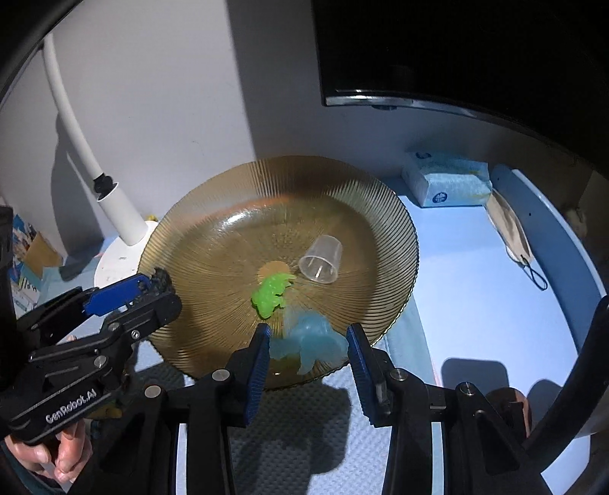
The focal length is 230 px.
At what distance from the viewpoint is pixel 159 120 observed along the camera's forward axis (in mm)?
233

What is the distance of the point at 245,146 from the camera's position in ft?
0.99

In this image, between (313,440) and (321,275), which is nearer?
(313,440)

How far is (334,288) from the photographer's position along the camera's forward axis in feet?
0.79

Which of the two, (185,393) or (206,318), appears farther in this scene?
(206,318)

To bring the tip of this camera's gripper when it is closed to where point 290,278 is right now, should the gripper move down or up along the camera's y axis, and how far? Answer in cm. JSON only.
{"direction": "up", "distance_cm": 2.5}

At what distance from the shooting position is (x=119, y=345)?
0.08 meters

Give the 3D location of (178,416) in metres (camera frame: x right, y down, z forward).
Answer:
(-0.046, 0.053, 0.062)

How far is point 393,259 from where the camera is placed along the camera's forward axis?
0.21 m

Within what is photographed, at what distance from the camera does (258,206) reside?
0.31 m

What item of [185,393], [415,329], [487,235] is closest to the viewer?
[185,393]

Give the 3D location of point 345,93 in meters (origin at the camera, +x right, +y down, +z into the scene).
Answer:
(0.035, -0.160, 0.169)

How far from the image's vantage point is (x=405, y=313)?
0.22 m

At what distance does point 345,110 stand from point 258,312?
0.943 ft

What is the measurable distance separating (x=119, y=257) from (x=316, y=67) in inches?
15.96

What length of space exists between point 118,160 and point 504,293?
1.965 feet

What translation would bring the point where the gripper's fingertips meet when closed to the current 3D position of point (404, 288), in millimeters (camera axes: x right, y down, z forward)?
(75, -20, 44)

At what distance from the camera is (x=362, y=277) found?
240mm

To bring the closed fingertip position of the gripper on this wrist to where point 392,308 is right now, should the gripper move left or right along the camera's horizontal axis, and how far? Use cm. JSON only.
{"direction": "right", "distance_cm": 6.6}

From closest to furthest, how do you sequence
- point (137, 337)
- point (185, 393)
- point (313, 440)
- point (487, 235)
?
point (185, 393) < point (137, 337) < point (313, 440) < point (487, 235)

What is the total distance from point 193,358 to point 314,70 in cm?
34.5

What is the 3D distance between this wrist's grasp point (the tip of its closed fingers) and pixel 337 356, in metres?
0.02

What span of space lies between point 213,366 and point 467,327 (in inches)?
9.87

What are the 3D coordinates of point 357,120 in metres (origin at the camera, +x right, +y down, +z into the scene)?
(0.072, -0.212, 0.284)

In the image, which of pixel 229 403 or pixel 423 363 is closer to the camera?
pixel 229 403

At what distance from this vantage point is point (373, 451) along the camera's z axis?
0.14 meters

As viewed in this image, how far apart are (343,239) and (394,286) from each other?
104 millimetres
